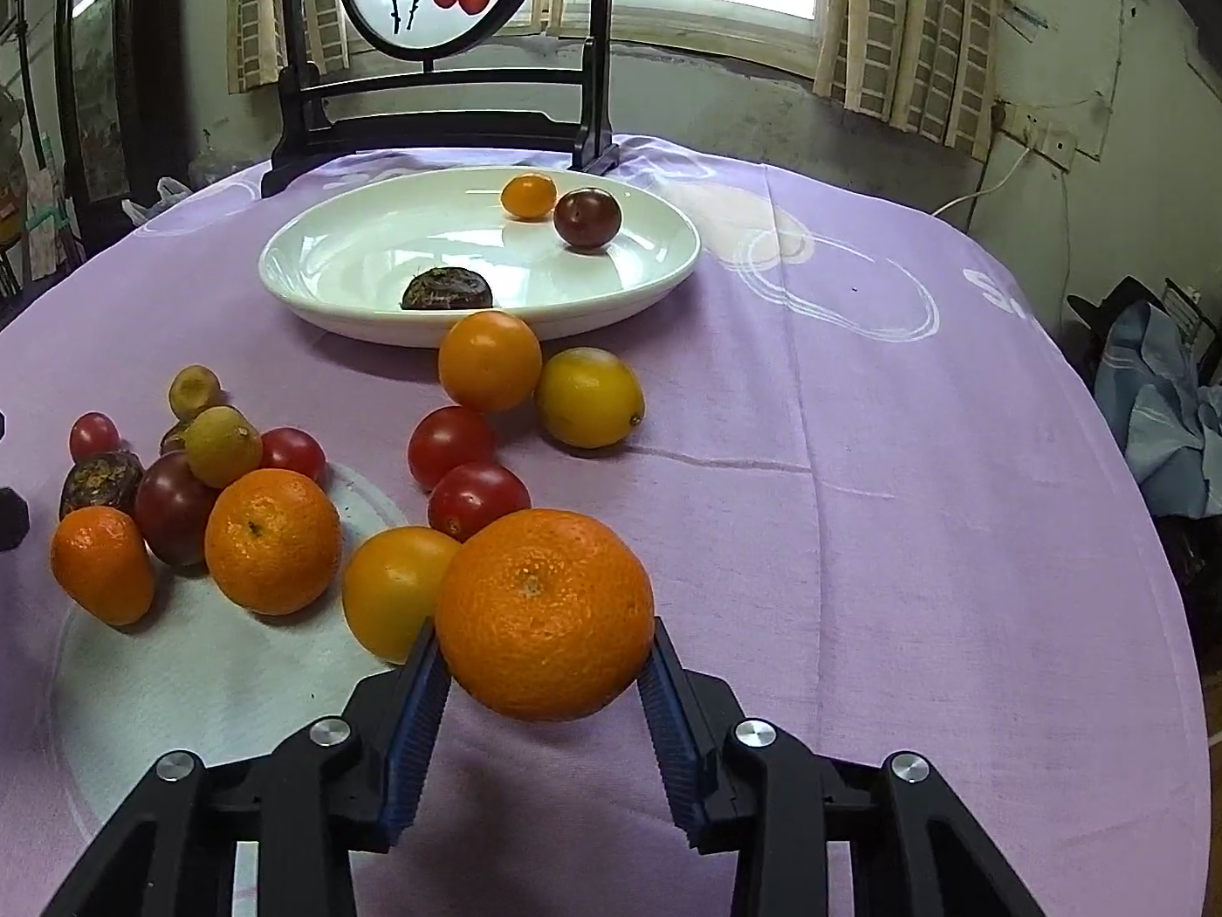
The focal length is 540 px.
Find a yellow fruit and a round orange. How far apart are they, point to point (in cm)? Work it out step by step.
Yellow fruit: at (587, 390), depth ≈ 18.5 cm
Round orange: at (544, 608), depth ≈ 9.7 cm
Gap across the image ≈ 5.9 cm
Depth gap = 18.5 - 9.7 = 8.8 cm
Distance = √(gap across the image² + depth gap²) = √(5.9² + 8.8²) = 10.6 cm
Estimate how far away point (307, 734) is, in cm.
7.4
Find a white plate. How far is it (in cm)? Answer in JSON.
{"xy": [340, 265], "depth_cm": 30.0}
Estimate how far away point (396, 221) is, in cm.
34.2
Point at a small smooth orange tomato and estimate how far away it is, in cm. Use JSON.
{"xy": [530, 194], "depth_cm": 33.1}
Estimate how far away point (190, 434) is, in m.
0.142
